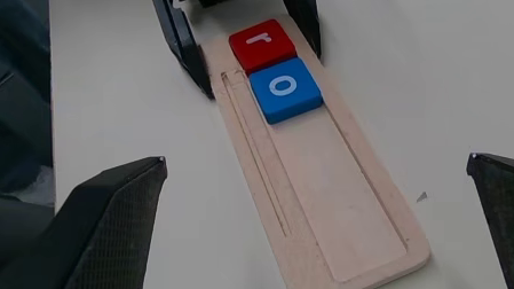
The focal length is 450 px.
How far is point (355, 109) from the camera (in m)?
0.247
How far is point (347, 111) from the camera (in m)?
0.243
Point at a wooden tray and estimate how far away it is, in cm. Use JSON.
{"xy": [344, 232], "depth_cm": 20.2}
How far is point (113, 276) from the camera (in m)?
0.071
